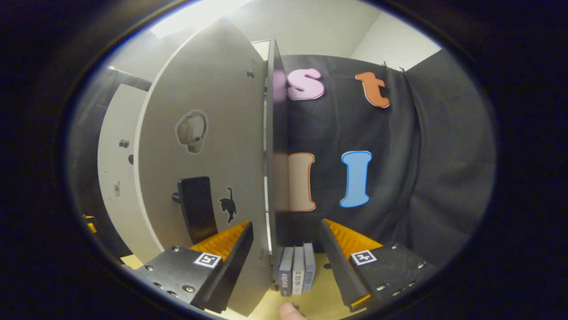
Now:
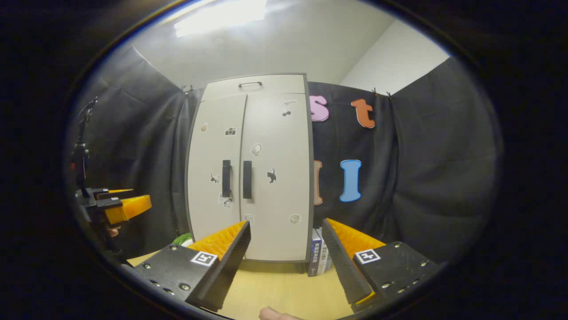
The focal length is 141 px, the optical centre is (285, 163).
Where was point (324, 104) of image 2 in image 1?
[317, 78]
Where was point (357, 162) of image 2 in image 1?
[366, 155]
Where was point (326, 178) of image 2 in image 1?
[321, 175]
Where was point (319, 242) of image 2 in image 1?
[289, 272]
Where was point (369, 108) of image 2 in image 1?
[380, 83]
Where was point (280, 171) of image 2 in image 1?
hidden
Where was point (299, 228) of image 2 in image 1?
hidden
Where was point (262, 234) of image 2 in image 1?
hidden
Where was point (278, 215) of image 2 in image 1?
hidden
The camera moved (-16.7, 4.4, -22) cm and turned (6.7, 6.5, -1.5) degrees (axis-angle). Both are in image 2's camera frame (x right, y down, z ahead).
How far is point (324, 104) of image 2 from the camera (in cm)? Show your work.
Match in image 1: (317, 78)
Lens distortion: too large to triangulate
Estimated depth ≈ 91.5 cm
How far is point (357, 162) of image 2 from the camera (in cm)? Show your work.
Match in image 1: (366, 155)
Lens distortion: too large to triangulate
Estimated depth ≈ 87.4 cm
